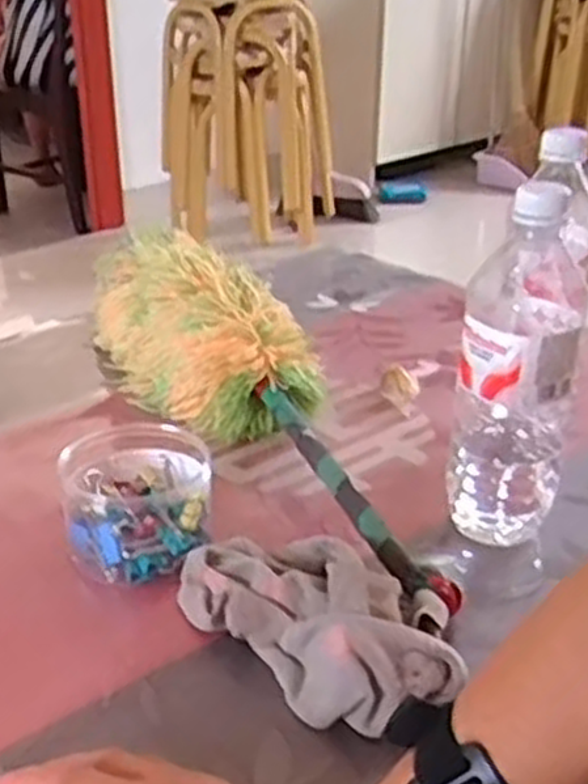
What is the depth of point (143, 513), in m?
0.61
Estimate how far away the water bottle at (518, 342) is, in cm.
60.1
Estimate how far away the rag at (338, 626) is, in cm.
54.8
